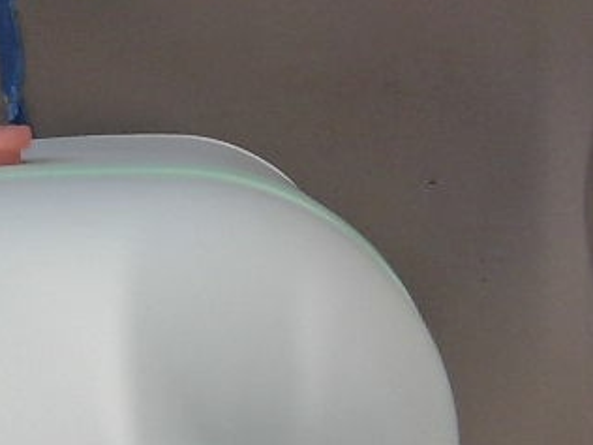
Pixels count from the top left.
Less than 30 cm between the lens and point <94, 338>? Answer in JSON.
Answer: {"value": true}
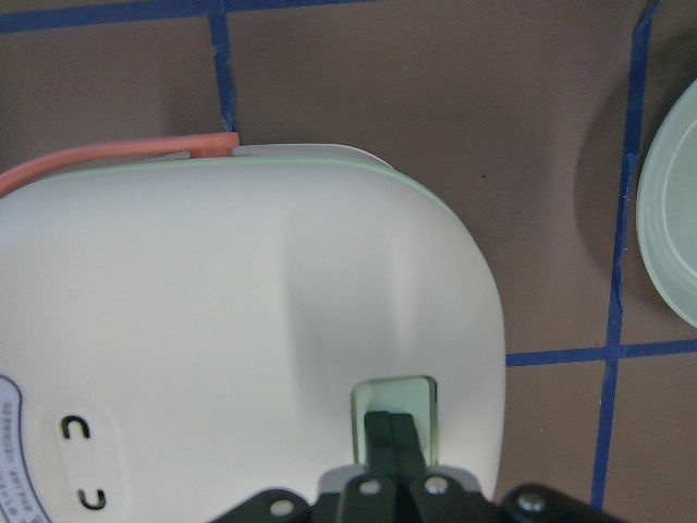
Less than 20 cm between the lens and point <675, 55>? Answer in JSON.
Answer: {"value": false}
